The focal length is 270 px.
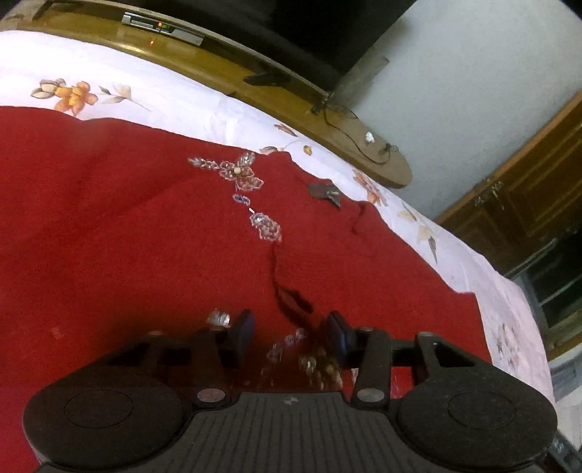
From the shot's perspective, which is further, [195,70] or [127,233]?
[195,70]

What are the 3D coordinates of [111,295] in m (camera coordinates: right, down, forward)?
(-0.086, 0.020, 0.104)

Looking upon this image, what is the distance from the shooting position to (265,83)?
1.966 feet

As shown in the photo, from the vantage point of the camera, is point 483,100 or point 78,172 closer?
point 78,172

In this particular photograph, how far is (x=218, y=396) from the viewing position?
6.0 centimetres

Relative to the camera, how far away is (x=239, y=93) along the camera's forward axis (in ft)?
1.662

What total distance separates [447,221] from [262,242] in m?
1.318

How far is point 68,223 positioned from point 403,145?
1192 mm

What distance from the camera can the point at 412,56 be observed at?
744mm

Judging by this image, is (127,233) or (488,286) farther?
(488,286)

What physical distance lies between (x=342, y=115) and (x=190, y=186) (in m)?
0.794

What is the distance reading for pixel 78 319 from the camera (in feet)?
0.288

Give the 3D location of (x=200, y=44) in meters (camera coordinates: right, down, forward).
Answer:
(-0.257, -0.553, 0.534)

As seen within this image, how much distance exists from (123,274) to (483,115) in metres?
1.356

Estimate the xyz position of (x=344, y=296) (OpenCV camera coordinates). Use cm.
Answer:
(3.5, 3.3, 19.9)

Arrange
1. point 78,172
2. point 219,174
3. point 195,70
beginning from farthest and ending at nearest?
point 195,70
point 219,174
point 78,172

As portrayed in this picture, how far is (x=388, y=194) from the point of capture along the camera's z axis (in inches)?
15.80

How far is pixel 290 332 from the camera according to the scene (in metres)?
0.156

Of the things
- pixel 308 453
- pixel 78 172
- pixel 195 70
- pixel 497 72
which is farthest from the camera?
pixel 497 72

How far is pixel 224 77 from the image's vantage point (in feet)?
1.696

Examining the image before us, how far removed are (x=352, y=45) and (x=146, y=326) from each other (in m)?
0.754

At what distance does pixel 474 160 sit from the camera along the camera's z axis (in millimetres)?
1082

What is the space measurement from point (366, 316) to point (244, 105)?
26.8cm
